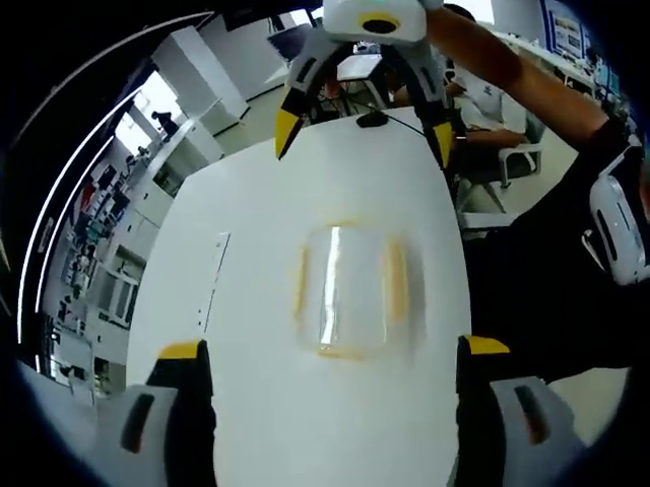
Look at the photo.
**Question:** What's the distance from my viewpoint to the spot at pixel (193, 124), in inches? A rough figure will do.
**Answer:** I'd estimate 83 in.

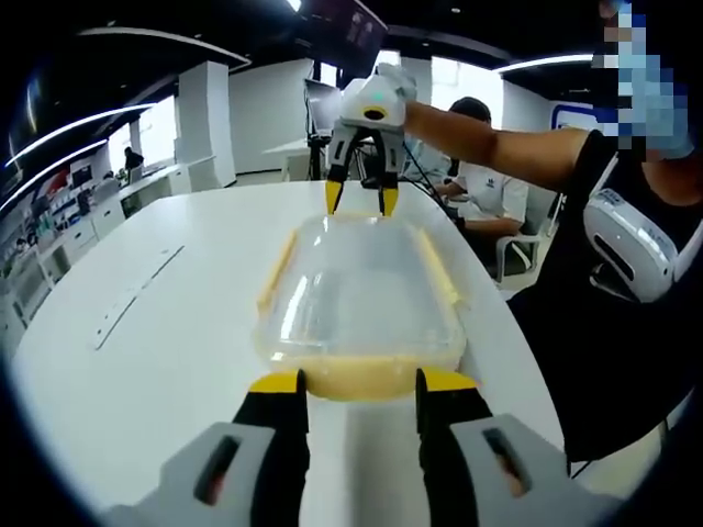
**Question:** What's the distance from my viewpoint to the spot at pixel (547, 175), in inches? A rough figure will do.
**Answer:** I'd estimate 11 in.

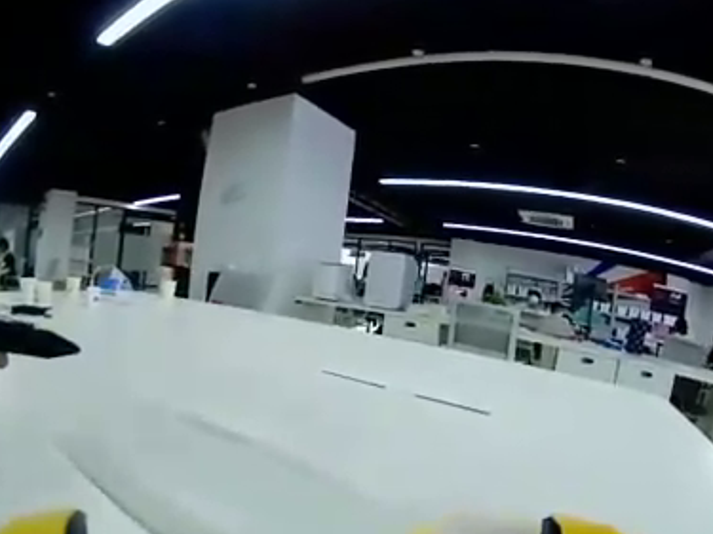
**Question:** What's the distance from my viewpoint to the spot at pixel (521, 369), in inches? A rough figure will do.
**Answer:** I'd estimate 38 in.

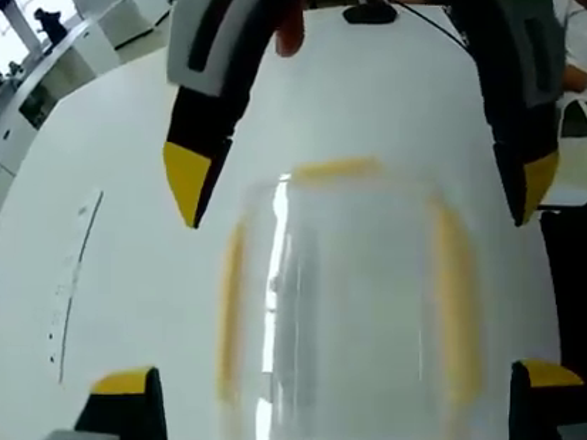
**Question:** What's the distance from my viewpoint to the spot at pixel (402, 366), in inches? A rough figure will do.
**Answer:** I'd estimate 8 in.

